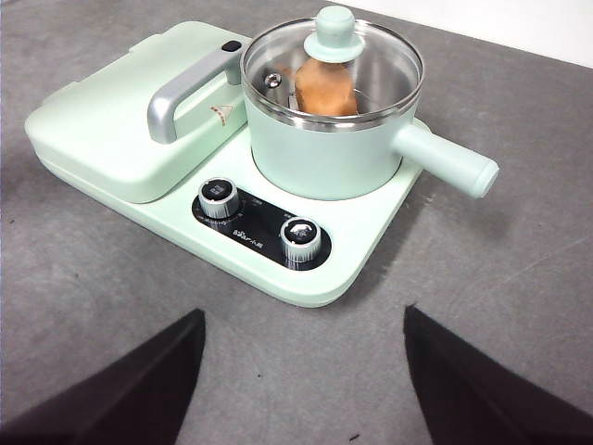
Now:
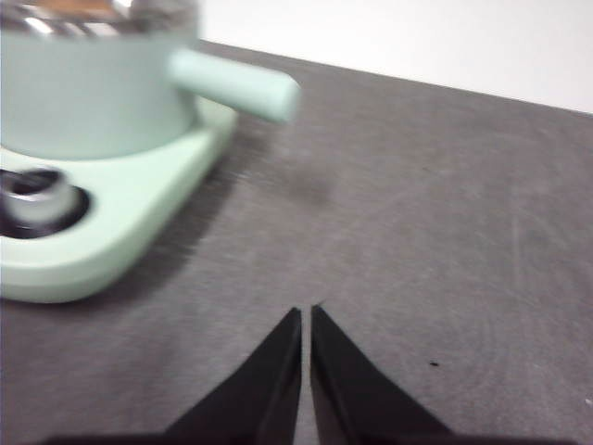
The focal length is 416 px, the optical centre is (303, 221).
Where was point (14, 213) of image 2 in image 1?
[291, 252]
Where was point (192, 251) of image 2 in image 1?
[385, 272]
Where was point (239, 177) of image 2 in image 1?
[426, 200]
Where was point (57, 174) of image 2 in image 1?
[315, 227]
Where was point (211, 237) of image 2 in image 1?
[401, 261]
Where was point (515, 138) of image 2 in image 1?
out of view
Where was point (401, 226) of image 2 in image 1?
[573, 276]
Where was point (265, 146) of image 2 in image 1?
hidden
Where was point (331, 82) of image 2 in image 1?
[532, 80]
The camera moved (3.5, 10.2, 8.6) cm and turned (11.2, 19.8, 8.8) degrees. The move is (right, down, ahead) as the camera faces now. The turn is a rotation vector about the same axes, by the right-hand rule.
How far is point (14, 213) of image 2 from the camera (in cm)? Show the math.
In image 1: (291, 252)
Lens distortion: small
With the camera's turn undone = (291, 252) rotated by (-11.2, -19.8, -8.8) degrees = (149, 356)
Disparity in y = 356 - 213 = 143 px
Pixels from centre = 356 - 221 = 135 px
Depth = (focal length * move down - pixels from centre * move ahead) / disparity = (416 * 10.2 - 135 * 8.6) / 143 = (4243.2 - 1161) / 143 = 3082.2 / 143 = 21.6 cm
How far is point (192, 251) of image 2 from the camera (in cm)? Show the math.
In image 1: (385, 272)
Lens distortion: small
With the camera's turn undone = (385, 272) rotated by (-11.2, -19.8, -8.8) degrees = (254, 355)
Disparity in y = 355 - 251 = 104 px
Pixels from centre = 355 - 221 = 134 px
Depth = (focal length * move down - pixels from centre * move ahead) / disparity = (416 * 10.2 - 134 * 8.6) / 104 = (4243.2 - 1152.4) / 104 = 3090.8 / 104 = 29.7 cm
